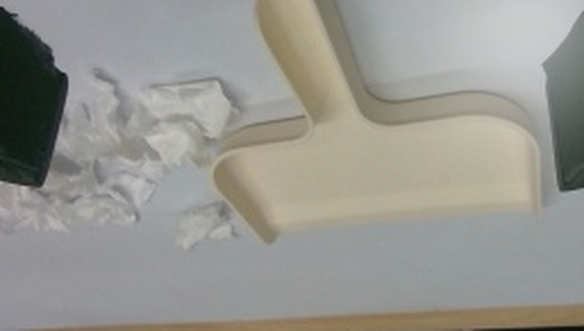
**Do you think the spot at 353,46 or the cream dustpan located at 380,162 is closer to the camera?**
the spot at 353,46

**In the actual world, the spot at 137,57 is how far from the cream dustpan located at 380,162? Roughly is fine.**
about 132mm

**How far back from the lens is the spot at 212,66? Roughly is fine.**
about 239mm

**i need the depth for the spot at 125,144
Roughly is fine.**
about 290mm

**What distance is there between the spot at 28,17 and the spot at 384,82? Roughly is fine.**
about 161mm

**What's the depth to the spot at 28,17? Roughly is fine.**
about 237mm

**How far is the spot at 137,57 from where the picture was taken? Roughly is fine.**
about 243mm

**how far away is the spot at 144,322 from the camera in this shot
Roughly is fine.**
about 550mm

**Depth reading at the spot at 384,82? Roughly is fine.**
about 227mm

